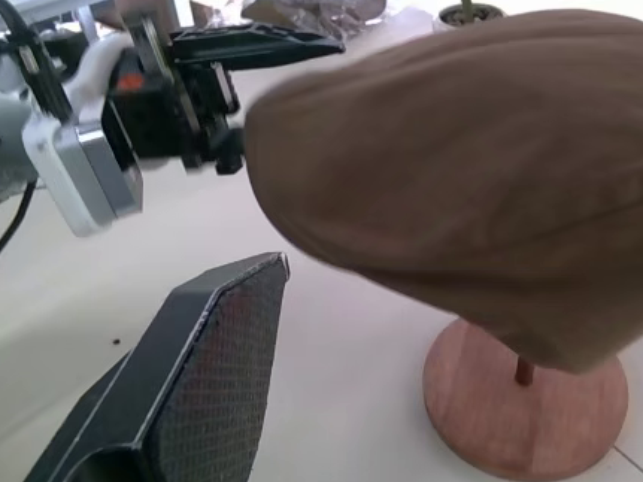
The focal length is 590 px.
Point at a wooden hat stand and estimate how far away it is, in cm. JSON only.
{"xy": [527, 403], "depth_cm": 39.7}
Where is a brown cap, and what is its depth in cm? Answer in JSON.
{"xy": [533, 178], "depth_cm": 21.3}
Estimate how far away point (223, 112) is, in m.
0.31
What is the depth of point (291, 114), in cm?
26.0
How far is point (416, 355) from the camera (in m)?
0.44
